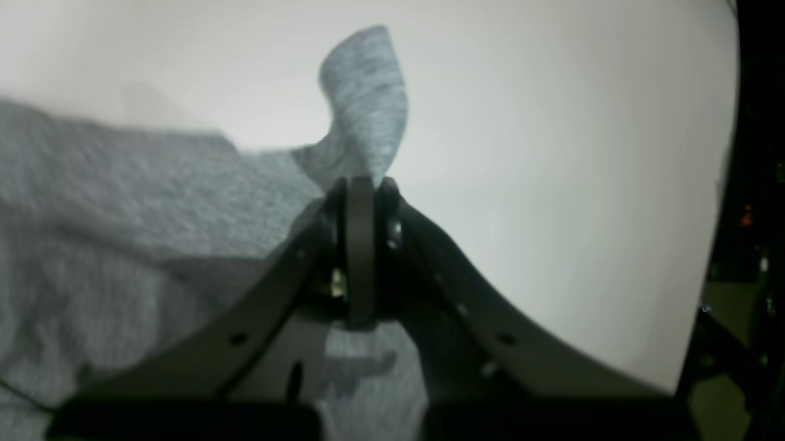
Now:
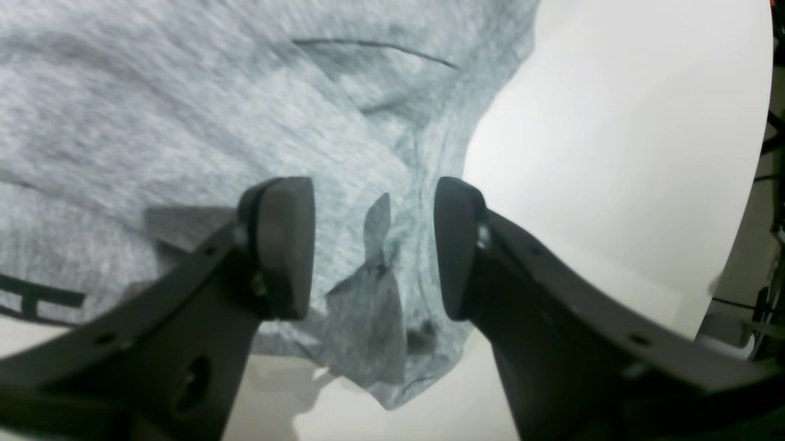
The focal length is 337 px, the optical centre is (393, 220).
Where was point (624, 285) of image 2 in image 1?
out of view
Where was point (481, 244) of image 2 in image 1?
on the gripper
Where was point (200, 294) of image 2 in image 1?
on the gripper
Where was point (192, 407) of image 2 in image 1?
on the gripper
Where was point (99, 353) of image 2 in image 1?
on the gripper
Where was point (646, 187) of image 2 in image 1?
out of view
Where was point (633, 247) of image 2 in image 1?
out of view
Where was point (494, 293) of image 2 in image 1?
on the gripper
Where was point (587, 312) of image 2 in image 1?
on the gripper
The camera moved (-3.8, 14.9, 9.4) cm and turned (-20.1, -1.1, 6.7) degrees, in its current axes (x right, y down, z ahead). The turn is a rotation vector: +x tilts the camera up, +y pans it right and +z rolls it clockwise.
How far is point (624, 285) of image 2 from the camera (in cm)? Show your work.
Match in image 1: out of view, so can't triangulate
Depth by eye ≈ 26.8 cm
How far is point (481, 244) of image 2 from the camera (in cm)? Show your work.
Match in image 1: it moves with the camera, so can't triangulate
Depth by eye ≈ 8.1 cm
